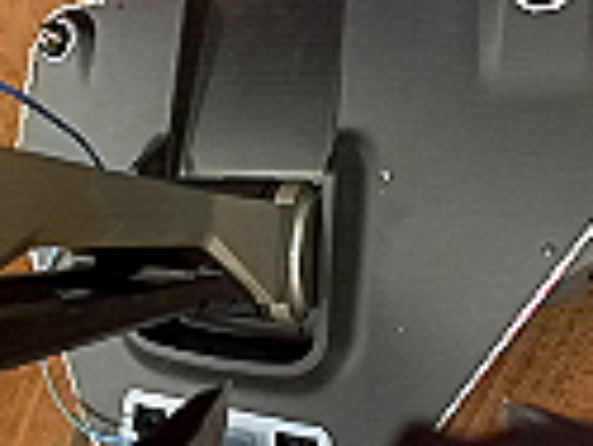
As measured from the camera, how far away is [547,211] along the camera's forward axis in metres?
0.35

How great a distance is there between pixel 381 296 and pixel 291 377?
0.374 ft

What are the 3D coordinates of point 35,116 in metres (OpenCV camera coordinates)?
(-0.316, -0.130, 0.520)

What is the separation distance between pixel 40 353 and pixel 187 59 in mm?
372

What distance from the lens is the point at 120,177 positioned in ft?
0.63

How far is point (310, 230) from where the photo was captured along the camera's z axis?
372mm

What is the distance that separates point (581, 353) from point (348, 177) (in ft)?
1.52

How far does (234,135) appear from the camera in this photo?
46.6 cm

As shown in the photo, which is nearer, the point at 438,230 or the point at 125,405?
the point at 438,230

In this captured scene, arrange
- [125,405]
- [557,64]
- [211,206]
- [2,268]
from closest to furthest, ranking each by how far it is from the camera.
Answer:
[2,268] < [211,206] < [557,64] < [125,405]

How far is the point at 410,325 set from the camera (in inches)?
14.82

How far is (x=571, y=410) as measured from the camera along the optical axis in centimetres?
58.8

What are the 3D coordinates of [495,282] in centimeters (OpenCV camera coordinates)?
(16.9, 5.0, 36.3)

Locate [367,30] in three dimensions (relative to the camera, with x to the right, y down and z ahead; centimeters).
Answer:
(6.7, -18.2, 40.4)

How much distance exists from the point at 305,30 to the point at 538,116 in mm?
249

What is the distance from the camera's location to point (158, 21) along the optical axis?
0.48 metres

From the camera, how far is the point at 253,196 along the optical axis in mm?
383

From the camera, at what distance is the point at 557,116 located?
35.6cm

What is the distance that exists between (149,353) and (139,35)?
1.156ft

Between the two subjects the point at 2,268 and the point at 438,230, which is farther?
the point at 438,230

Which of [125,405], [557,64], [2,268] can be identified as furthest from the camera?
[125,405]

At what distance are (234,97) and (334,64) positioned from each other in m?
0.12
